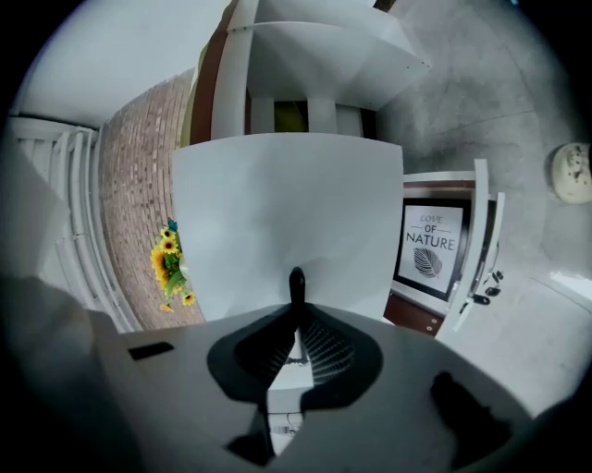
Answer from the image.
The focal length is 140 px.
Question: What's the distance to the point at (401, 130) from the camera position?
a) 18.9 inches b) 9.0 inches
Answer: a) 18.9 inches

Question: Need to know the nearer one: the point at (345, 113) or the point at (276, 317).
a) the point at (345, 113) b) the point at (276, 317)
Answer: b) the point at (276, 317)

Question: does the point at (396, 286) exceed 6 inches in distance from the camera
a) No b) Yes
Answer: b) Yes

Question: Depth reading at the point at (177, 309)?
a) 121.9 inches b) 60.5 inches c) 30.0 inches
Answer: c) 30.0 inches

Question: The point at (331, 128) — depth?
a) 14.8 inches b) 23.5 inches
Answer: b) 23.5 inches

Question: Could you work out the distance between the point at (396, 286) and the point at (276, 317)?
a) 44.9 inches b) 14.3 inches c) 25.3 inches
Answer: b) 14.3 inches

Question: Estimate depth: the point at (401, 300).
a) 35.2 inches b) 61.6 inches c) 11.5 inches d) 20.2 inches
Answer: c) 11.5 inches

